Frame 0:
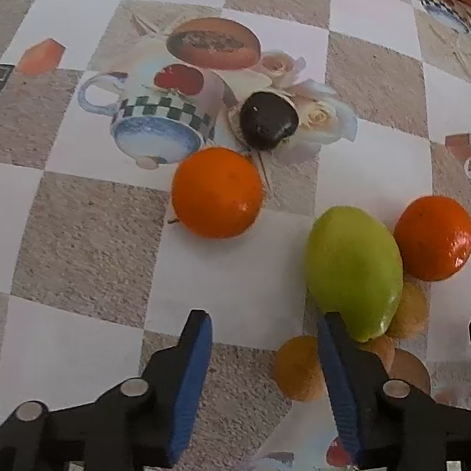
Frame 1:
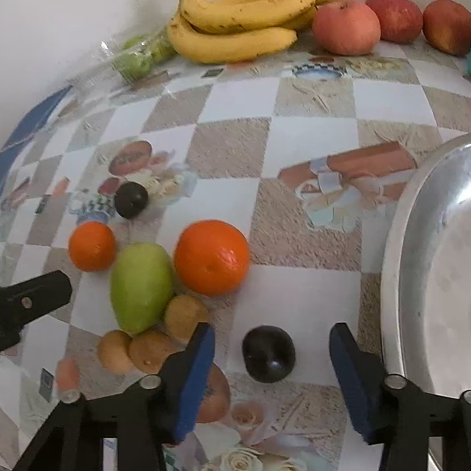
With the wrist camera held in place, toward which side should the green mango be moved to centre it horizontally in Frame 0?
left
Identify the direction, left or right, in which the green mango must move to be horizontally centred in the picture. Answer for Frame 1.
right
